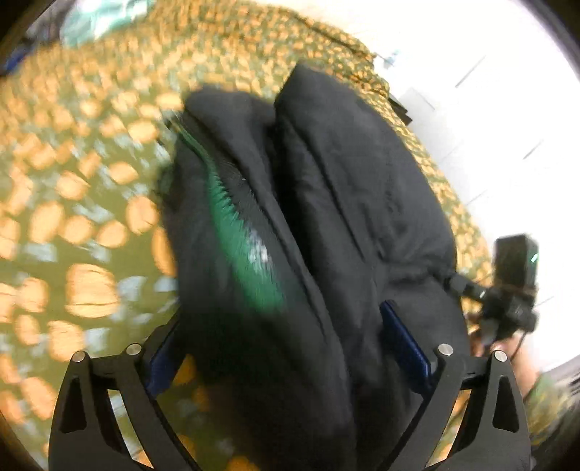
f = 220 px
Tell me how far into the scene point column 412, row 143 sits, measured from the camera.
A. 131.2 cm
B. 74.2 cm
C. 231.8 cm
B. 74.2 cm
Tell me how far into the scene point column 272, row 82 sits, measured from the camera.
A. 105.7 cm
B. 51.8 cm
B. 51.8 cm
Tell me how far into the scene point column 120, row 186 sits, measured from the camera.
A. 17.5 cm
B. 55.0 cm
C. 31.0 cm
A. 17.5 cm
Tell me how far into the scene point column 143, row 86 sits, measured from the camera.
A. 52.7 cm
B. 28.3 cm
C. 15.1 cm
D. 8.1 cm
B. 28.3 cm
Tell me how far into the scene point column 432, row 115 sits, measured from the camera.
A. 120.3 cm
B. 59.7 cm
A. 120.3 cm
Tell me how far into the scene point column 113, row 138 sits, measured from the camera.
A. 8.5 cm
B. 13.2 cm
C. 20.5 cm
C. 20.5 cm
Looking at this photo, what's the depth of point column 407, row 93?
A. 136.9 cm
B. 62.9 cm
A. 136.9 cm
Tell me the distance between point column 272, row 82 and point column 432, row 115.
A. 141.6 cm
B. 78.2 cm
A. 141.6 cm
